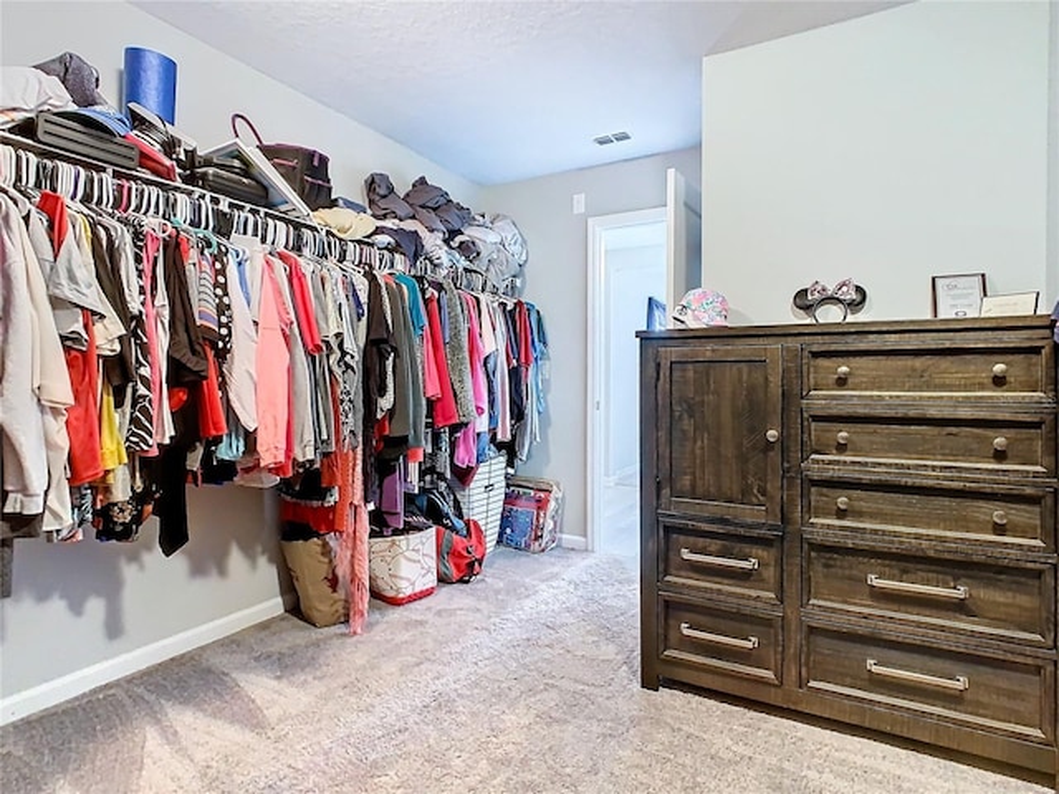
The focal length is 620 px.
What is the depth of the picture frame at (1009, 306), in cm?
196.1
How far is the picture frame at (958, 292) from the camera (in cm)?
207.6
